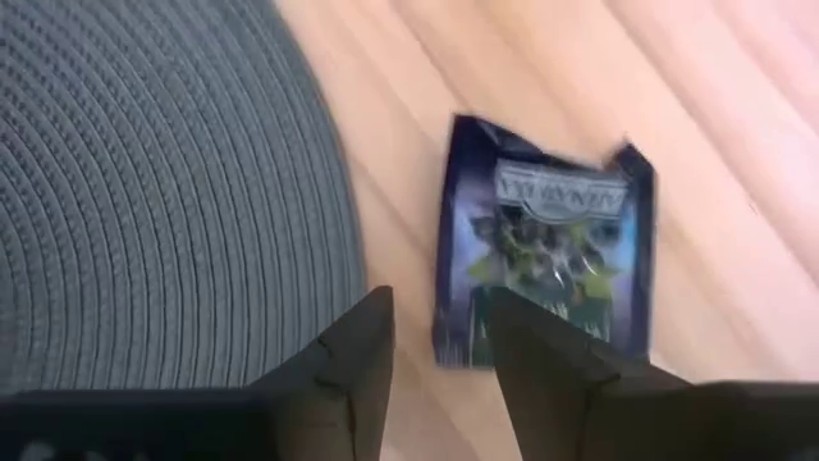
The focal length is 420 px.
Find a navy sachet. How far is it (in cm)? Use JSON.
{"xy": [544, 243], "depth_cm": 11.7}
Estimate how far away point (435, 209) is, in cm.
12.9
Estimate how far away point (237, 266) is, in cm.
12.8
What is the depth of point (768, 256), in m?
0.126
